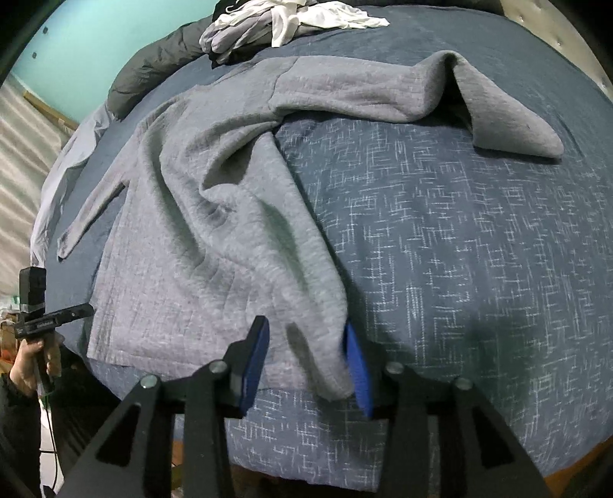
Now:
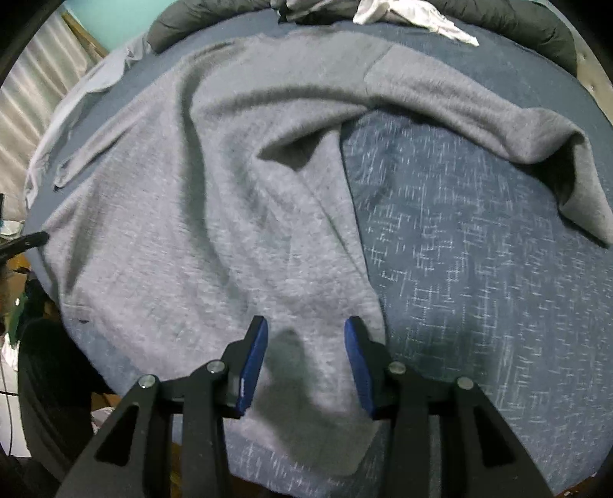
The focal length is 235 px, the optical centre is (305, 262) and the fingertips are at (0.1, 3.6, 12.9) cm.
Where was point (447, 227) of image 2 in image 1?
[336, 207]
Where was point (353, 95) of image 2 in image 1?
[261, 116]
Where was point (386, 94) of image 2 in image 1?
[286, 107]
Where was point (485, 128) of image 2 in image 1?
[379, 102]
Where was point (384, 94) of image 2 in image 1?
[284, 107]
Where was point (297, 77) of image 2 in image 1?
[224, 116]
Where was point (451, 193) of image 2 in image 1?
[340, 177]
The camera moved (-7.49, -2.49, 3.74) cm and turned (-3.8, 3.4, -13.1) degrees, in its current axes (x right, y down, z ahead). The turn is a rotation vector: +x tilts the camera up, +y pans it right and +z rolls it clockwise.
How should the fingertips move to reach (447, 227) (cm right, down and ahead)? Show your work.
Match in image 1: (336, 207)
Lens distortion: too large to triangulate
Depth ≈ 13.8 cm
Right of the camera ≈ 9.7 cm
Down from the camera ≈ -2.4 cm
Offset = (right, down, depth) - fingertips = (9.7, -2.4, 13.8) - (0.1, 3.6, 12.9) = (9.6, -6.0, 0.9) cm
Between the fingers? no
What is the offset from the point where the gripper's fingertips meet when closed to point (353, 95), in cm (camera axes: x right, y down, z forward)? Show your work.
Match in image 1: (261, 116)
Lens distortion: too large to triangulate
Depth ≈ 19.2 cm
Right of the camera ≈ 5.0 cm
Down from the camera ≈ -17.1 cm
Offset = (right, down, depth) - fingertips = (5.0, -17.1, 19.2) - (0.1, 3.6, 12.9) = (4.9, -20.7, 6.3) cm
Between the fingers? no
